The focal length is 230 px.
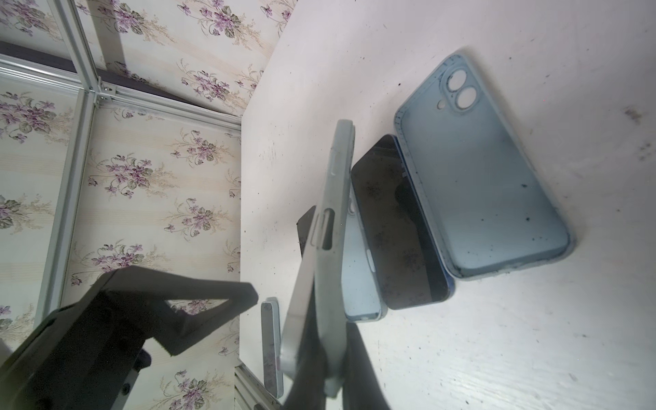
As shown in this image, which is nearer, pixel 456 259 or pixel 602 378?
pixel 602 378

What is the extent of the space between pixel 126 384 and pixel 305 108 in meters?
0.371

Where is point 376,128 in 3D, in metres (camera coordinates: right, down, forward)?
(0.049, -0.076, 0.254)

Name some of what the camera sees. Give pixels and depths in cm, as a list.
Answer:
- phone [330,213]: 11.2 cm

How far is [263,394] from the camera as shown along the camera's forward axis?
1.579 feet

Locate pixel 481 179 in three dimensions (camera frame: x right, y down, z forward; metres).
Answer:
(0.105, -0.016, 0.162)

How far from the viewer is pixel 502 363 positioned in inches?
5.77

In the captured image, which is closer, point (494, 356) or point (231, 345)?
point (494, 356)

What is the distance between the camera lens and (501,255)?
0.150 m

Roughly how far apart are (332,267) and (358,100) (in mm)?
237

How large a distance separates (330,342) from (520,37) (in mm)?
204

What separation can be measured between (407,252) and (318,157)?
20.0 centimetres

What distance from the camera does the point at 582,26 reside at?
12.7 cm

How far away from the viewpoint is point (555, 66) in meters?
0.135

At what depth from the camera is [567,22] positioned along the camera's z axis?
132 mm

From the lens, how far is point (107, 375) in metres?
0.133

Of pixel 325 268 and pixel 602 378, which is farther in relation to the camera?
pixel 602 378

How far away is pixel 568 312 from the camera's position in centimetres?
12.4
